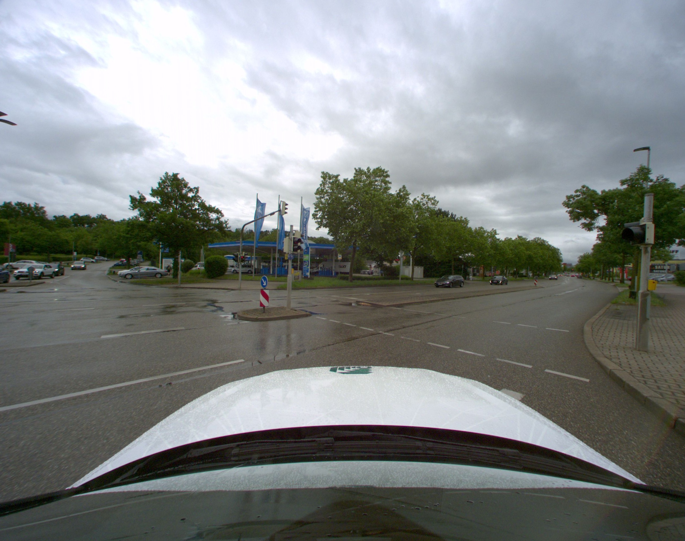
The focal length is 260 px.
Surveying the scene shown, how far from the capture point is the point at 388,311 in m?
9.80

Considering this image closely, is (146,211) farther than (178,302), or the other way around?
(146,211)

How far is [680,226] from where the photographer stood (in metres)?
13.0

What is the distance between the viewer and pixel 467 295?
17161 millimetres

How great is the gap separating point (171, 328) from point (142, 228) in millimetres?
23255

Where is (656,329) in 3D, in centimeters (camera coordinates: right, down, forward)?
(802, 155, 666)

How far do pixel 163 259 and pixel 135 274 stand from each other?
91.7 feet

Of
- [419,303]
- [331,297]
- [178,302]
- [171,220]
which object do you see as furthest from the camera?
[171,220]

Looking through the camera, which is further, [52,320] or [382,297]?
[382,297]

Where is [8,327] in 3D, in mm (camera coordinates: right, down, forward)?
(-8008, 1372, 6052)

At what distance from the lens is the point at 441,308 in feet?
36.6

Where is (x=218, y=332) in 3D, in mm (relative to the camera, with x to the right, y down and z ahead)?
(-3075, 1493, 6105)

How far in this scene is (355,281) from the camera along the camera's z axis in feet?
94.1

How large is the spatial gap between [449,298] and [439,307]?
4.52 metres

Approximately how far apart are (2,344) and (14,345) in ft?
0.95

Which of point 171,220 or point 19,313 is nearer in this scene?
point 19,313

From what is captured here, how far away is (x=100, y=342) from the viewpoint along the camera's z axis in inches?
203

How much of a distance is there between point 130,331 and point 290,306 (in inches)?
183

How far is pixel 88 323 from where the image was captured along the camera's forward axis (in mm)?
6733

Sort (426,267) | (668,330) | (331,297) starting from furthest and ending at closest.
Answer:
(426,267), (331,297), (668,330)

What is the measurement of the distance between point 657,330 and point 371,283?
2295 centimetres

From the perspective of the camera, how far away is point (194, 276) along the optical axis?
28921 millimetres

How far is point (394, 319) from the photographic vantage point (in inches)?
321
